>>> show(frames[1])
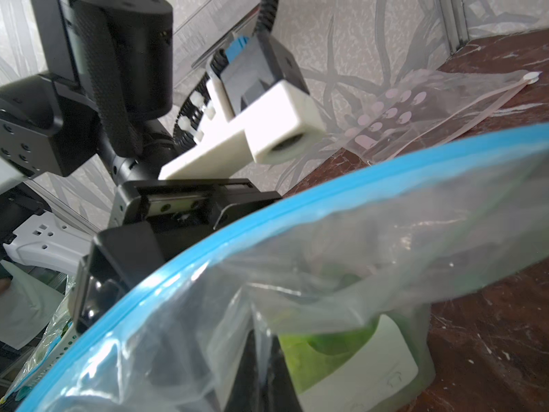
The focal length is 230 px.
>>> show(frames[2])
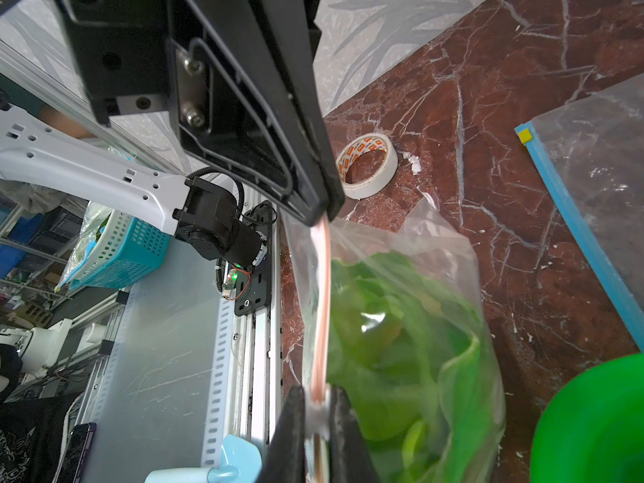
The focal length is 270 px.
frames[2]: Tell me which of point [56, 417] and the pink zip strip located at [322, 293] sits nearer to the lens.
the pink zip strip located at [322, 293]
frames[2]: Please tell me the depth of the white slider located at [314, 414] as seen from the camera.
~8.6 cm
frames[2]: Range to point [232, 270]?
~46.6 cm
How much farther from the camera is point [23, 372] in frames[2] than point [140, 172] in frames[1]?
55.3 cm
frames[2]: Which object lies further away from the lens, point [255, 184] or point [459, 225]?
point [459, 225]
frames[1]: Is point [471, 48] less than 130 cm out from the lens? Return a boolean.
true
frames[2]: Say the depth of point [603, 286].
~21.7 cm
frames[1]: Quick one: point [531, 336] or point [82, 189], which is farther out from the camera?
point [82, 189]
